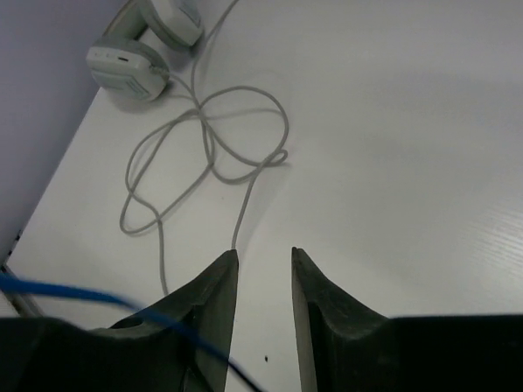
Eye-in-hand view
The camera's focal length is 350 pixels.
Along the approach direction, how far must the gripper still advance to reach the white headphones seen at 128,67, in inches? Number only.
13.2
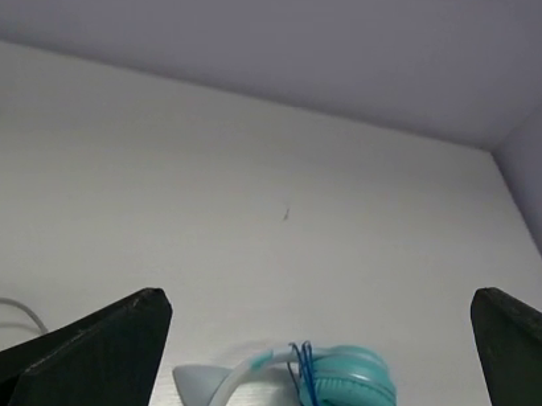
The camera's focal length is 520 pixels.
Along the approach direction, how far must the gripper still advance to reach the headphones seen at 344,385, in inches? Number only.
3.9
